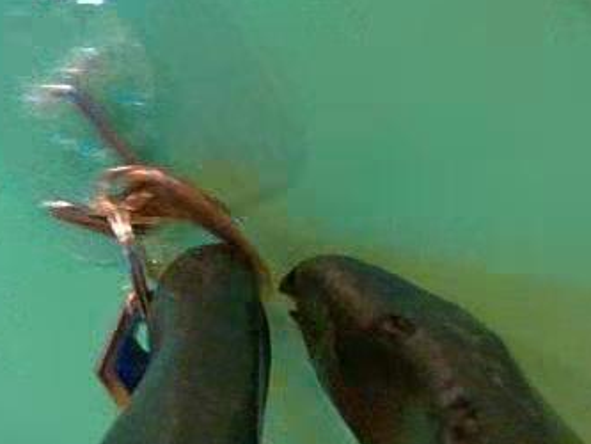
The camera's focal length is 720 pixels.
Operator: From this vantage point, how far off is the blue tag? [millimetres] Number only.
Robot: 115
